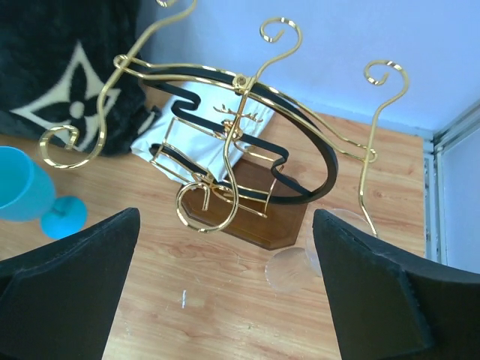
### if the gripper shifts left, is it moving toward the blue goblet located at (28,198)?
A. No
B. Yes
B

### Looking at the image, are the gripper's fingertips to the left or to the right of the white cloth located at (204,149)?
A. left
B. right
B

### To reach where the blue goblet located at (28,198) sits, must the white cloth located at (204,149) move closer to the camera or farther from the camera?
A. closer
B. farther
A

